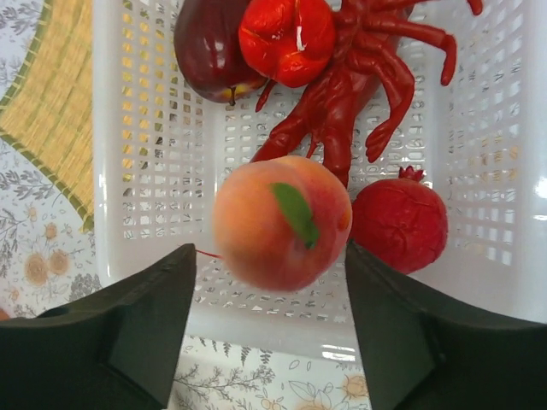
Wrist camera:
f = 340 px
(1) Please tell me the depth of the spot at 421,74 as seen from the camera. A rough figure will do.
Solution: 25 centimeters
(2) So how far away from us is the spot at 377,168 in this picture? A rough figure will do.
Solution: 26 centimeters
(3) Which is nearest the camera out of the spot at 344,34 and the spot at 184,155?
Solution: the spot at 344,34
(4) What distance separates the spot at 377,168 from the spot at 44,133? A rough figure will do.
Solution: 37 centimeters
(5) How much distance separates the camera from the spot at 44,133? A rough figure will do.
Solution: 39 centimeters
(6) Quick one: depth of the spot at 271,139? A rough figure will do.
Solution: 27 centimeters
(7) So how far away from us is the spot at 504,172 in this picture? A rough figure will do.
Solution: 18 centimeters
